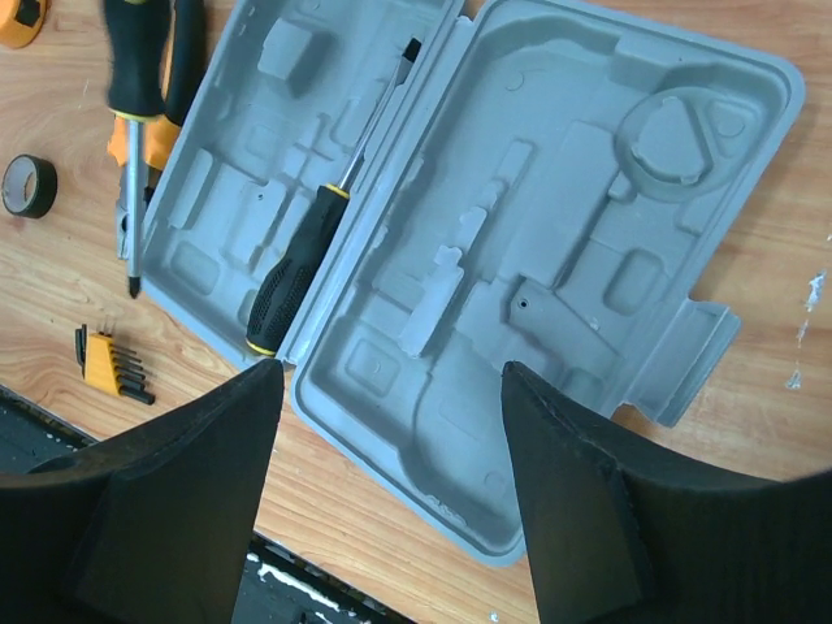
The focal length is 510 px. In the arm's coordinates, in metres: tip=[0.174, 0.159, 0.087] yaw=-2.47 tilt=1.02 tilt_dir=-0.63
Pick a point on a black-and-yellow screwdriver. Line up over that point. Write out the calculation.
Black-and-yellow screwdriver: at (137, 22)
Going straight down, the gripper lands at: (464, 369)
Error right in the image ≈ -0.063 m
Error up in the image ≈ 0.102 m
Image right, in the arm's axes = (cos(yaw), sin(yaw)) = (cos(-2.47), sin(-2.47)) = (-0.783, -0.622)
Image up, in the arm's axes = (-sin(yaw), cos(yaw)) = (0.622, -0.783)
Move = error right · image right + error up · image up = -0.063 · (-0.783, -0.622) + 0.102 · (0.622, -0.783) = (0.113, -0.041) m
New position = tip + move = (0.174, 0.159) + (0.113, -0.041) = (0.287, 0.118) m
Distance to move = √(0.113² + (-0.041)²) = 0.120 m
Lined up already (within 0.02 m)? 0.120 ≥ 0.02, so no
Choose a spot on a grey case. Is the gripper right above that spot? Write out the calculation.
Grey case: at (567, 155)
Going straight down, the gripper lands at: (464, 369)
Error right in the image ≈ 0.046 m
Error up in the image ≈ 0.081 m
Image right, in the arm's axes = (cos(yaw), sin(yaw)) = (cos(-2.47), sin(-2.47)) = (-0.783, -0.622)
Image up, in the arm's axes = (-sin(yaw), cos(yaw)) = (0.622, -0.783)
Move = error right · image right + error up · image up = 0.046 · (-0.783, -0.622) + 0.081 · (0.622, -0.783) = (0.014, -0.092) m
New position = tip + move = (0.174, 0.159) + (0.014, -0.092) = (0.188, 0.067) m
Distance to move = √(0.014² + (-0.092)²) = 0.093 m
Lined up (within 0.02 m)? 0.093 ≥ 0.02, so no
